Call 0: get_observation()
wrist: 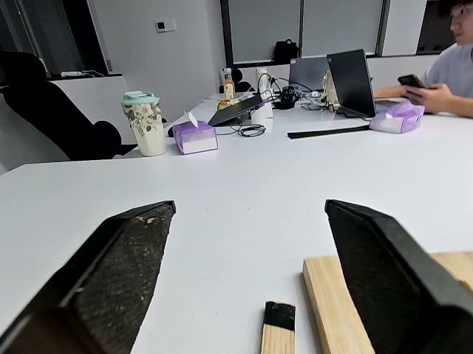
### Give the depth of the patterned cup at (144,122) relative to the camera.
Approximately 0.509m.

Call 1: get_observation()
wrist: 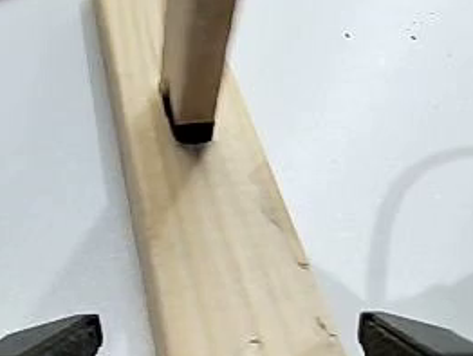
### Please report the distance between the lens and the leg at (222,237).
Approximately 0.130m.

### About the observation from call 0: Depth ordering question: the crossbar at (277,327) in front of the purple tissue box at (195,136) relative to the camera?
Yes.

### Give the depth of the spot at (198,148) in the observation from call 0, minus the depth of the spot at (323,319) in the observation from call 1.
0.446m.

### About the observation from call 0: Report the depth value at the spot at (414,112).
Approximately 0.604m.

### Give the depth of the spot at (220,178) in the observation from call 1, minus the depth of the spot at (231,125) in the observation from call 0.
-0.662m.

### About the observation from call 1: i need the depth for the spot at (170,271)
Approximately 0.121m.

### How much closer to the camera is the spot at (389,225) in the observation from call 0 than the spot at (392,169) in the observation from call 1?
0.122m.

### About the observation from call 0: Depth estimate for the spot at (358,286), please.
Approximately 0.072m.

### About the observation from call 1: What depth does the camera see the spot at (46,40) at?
Approximately 0.227m.

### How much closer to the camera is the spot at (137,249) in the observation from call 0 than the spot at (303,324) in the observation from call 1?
0.044m.

